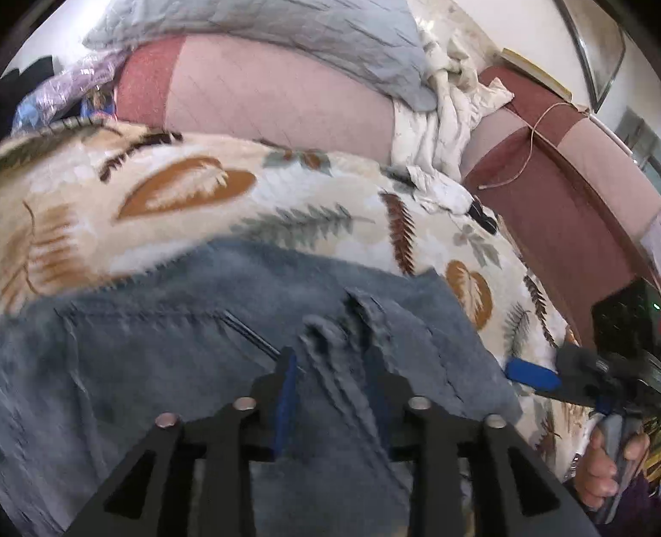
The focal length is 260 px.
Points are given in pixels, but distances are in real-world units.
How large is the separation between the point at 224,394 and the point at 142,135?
351mm

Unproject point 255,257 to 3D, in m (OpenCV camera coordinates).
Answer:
(-0.057, -0.009, 0.194)

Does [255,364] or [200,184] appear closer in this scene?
[255,364]

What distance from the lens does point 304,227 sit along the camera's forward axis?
276 millimetres

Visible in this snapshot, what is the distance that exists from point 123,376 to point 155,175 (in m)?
0.228

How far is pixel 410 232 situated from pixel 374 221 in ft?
0.213

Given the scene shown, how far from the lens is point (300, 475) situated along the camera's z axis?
0.109 meters

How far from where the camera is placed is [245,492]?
0.044 meters

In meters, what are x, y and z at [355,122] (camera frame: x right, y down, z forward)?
(0.047, -0.270, 0.427)

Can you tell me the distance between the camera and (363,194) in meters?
0.396

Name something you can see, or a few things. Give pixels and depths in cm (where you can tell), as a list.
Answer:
- pink mattress [278,95]: 34.1 cm
- maroon headboard [556,215]
- grey quilt [286,23]
- leaf-print blanket [180,193]: 23.6 cm
- crumpled cream cloth [445,117]: 46.8 cm

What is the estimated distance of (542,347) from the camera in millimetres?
351

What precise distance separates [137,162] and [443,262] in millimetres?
439

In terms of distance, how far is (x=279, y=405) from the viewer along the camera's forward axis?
3.12 inches

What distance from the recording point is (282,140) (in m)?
0.389

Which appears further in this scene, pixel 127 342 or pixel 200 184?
pixel 200 184

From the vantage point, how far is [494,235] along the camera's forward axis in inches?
21.83
